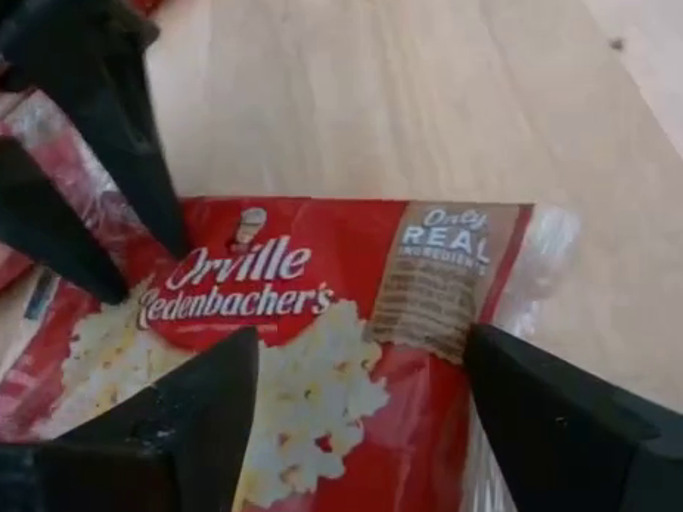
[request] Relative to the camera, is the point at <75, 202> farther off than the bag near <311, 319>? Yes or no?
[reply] yes
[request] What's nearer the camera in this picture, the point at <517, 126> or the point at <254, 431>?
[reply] The point at <254, 431>, I think.
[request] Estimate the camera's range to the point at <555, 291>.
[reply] I'd estimate 4.6 inches.
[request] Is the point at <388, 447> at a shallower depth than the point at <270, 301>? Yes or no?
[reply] yes
